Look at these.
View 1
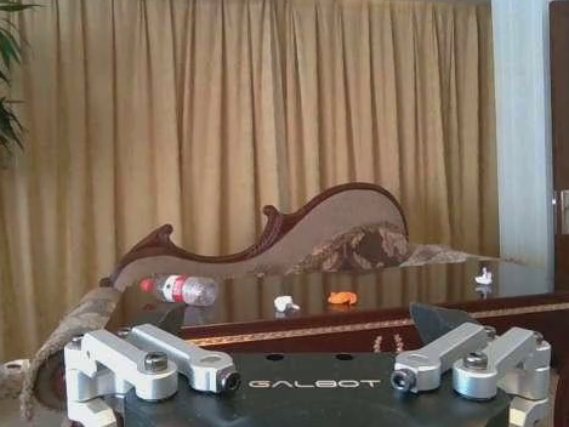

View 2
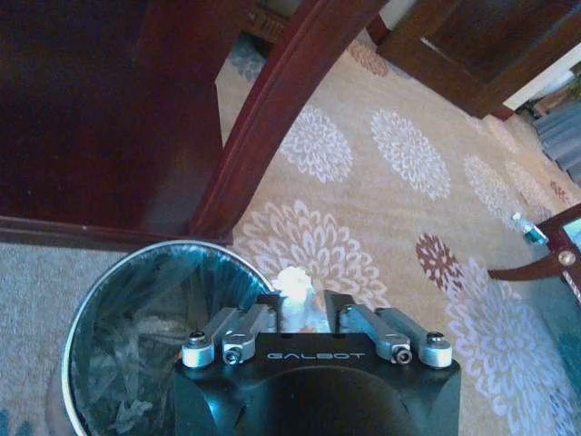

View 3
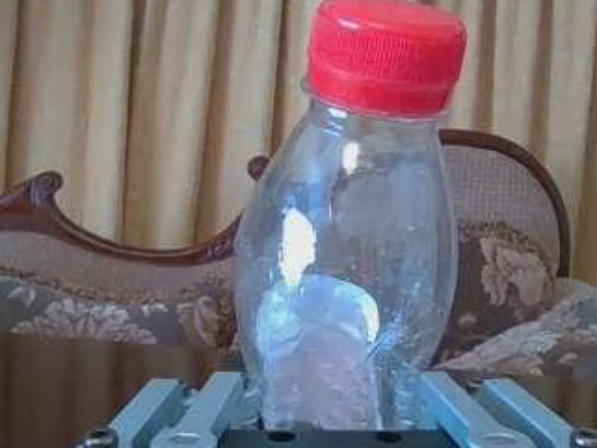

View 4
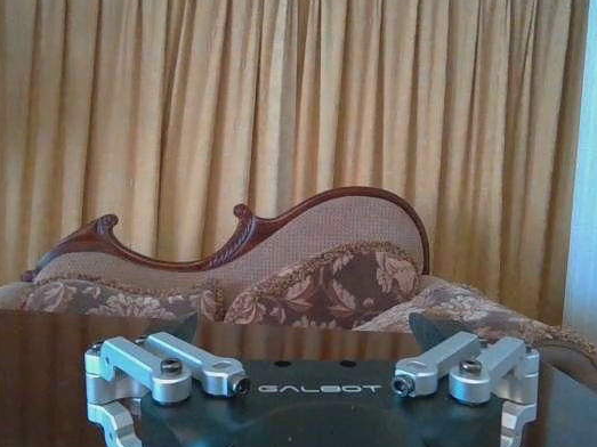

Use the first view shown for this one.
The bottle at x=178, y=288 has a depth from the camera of 1.09 m.
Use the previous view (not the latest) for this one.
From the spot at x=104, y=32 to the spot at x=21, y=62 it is 0.30 m.
